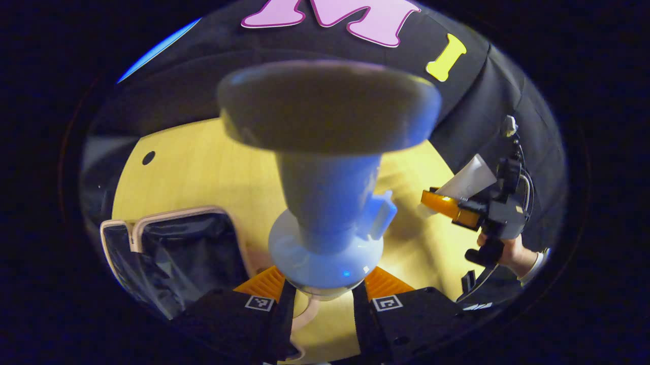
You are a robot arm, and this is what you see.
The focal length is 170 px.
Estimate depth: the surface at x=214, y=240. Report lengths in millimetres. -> Estimated at 200 millimetres.
